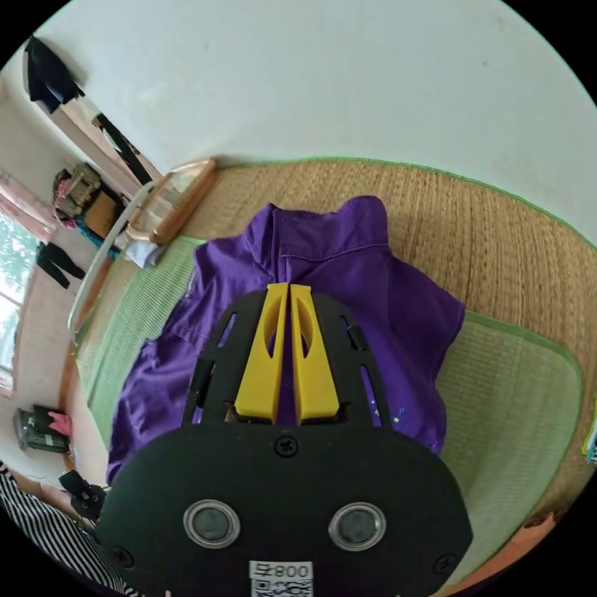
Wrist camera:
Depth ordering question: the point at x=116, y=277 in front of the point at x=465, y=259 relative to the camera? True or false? False.
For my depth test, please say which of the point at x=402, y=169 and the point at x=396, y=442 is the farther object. point at x=402, y=169
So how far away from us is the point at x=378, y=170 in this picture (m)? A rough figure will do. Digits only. 0.37
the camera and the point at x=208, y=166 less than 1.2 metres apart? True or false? True.
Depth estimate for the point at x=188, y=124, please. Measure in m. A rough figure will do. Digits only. 0.46
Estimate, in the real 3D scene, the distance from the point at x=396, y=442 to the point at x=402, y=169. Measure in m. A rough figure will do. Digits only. 0.49
